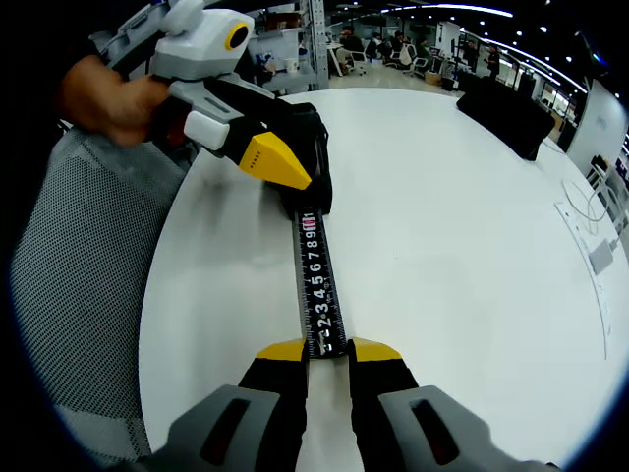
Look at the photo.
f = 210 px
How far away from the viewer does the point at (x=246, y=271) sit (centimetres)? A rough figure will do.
16 cm
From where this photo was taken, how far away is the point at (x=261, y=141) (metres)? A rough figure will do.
0.12 m
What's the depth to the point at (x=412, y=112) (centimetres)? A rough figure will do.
31 cm
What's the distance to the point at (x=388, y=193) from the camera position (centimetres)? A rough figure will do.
19 cm
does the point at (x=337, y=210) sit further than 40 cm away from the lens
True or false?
false
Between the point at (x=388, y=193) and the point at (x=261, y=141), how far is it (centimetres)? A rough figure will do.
13 cm
